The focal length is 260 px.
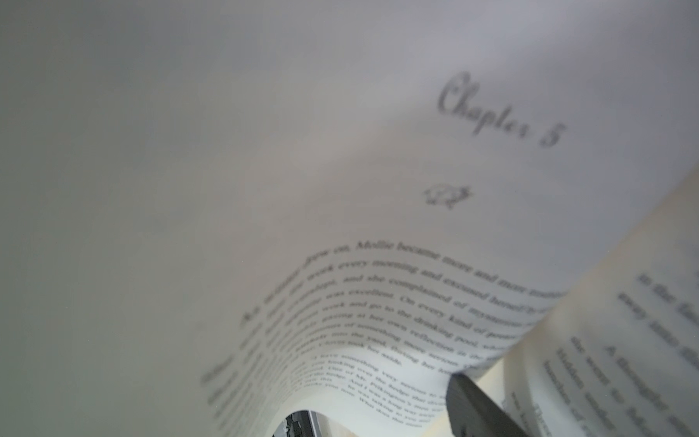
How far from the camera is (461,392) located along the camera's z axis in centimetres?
8.3

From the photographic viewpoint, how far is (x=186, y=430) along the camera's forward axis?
0.06m

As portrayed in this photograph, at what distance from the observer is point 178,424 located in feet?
0.19

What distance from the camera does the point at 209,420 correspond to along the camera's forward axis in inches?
2.70

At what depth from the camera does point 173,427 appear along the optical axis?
5.8 cm

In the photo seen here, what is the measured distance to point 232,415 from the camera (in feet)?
0.24

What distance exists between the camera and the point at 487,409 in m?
0.07
